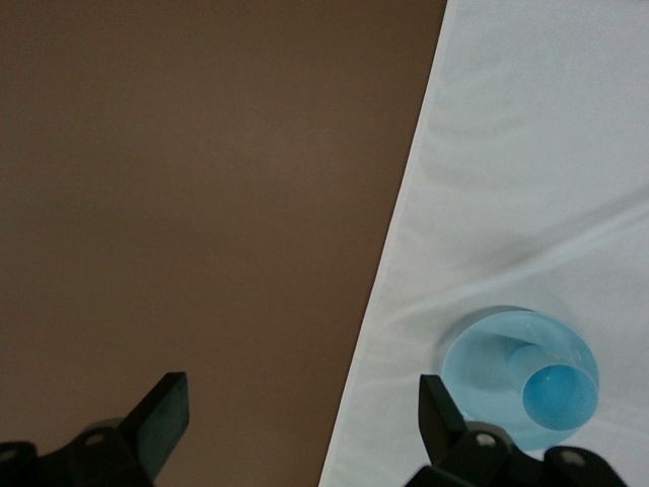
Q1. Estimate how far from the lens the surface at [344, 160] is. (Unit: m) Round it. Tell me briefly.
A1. Roughly 0.50 m.

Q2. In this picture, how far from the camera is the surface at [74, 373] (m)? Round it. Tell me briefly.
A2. 0.60 m from the camera.

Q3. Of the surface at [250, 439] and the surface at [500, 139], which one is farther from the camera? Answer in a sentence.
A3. It's the surface at [250, 439].

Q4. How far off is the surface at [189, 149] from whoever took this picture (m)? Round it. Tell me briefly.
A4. Looks like 0.53 m.

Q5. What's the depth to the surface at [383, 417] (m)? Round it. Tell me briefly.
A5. 0.53 m from the camera.

